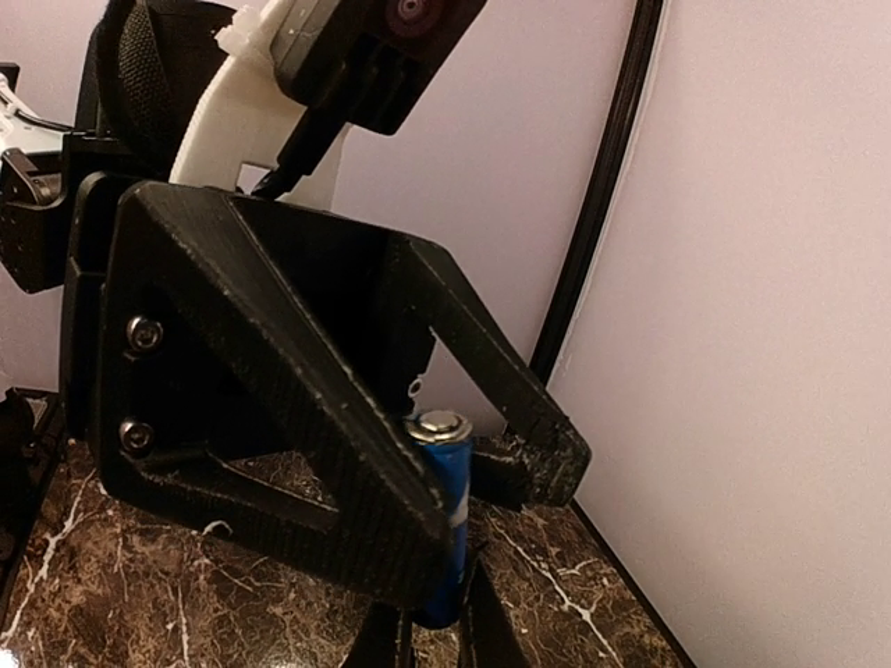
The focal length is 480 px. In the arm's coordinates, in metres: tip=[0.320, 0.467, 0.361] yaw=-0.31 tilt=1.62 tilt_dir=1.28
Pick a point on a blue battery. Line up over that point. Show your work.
Blue battery: pixel (440, 432)
Going straight down, the gripper lands: below the image
Gap right in the image ≈ -0.011 m
Gap up in the image ≈ -0.008 m (measured in the arm's xy plane; from this camera angle, the point appears above the landing spot)
Image right, in the arm's axes = (cos(yaw), sin(yaw)) = (cos(-0.31), sin(-0.31)) = (0.952, -0.305)
Image up, in the arm's axes = (-sin(yaw), cos(yaw)) = (0.305, 0.952)
Move = gap right × image right + gap up × image up = -0.011 × (0.952, -0.305) + (-0.008) × (0.305, 0.952) = (-0.013, -0.004) m
Goal = tip + move = (0.320, 0.467) + (-0.013, -0.004) = (0.307, 0.463) m
Length of the move = √((-0.013)² + (-0.004)²) = 0.014 m
Lined up to begin with (within 0.02 m)? 0.014 < 0.02, so yes
